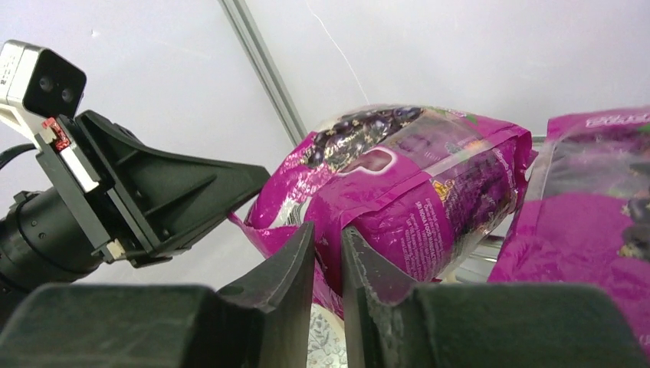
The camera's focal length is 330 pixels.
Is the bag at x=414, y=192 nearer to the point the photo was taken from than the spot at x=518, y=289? No.
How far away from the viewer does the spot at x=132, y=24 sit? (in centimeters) About 48.4 centimeters.
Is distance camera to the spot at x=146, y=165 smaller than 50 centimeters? Yes.
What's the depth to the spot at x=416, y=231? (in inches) About 5.6 inches.
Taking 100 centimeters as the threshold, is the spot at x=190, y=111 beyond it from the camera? No.
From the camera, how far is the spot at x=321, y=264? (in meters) About 0.144 meters.
